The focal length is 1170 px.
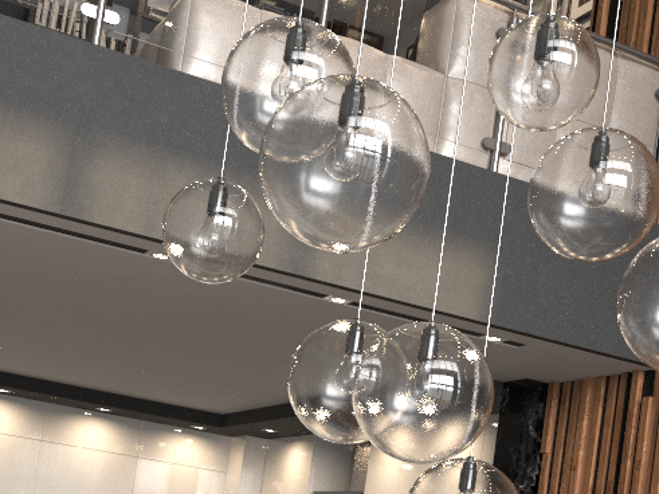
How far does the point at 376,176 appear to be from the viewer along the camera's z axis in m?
1.58

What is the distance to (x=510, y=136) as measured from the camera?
5.03m

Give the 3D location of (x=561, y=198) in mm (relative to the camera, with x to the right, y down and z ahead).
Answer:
(407, -81, 2146)

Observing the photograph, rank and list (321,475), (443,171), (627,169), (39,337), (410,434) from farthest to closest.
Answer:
(321,475) → (39,337) → (443,171) → (627,169) → (410,434)

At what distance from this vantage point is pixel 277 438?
348 inches

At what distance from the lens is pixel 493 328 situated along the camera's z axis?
4.80 metres

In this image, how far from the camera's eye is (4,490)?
27.3 ft

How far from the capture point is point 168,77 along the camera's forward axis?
432cm

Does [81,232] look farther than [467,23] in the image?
No

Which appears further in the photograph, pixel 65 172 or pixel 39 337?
pixel 39 337

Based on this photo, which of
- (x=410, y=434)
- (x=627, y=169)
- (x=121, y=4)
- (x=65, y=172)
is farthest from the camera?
(x=121, y=4)

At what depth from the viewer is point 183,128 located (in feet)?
14.1

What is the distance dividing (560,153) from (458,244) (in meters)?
2.55

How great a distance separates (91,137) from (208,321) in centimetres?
149

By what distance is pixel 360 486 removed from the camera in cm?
781

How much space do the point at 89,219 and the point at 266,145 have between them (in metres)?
2.55

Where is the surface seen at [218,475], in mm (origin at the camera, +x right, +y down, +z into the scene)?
(-871, 1764, 9055)

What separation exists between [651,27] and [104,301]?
2831 mm

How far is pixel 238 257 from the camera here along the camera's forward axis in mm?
2131

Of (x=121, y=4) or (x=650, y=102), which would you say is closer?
(x=121, y=4)

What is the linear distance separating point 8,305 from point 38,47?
1.92 meters

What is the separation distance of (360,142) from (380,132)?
1.3 inches

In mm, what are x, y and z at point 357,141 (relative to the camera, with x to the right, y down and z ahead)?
(36, -131, 1578)
